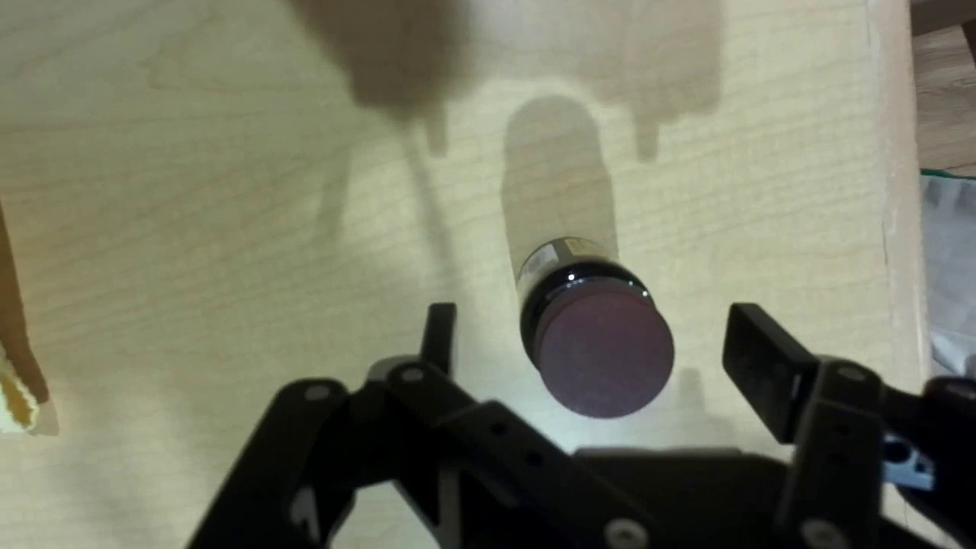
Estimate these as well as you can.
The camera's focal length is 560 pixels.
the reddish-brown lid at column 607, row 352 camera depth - 16 cm
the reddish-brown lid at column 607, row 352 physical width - 4 cm
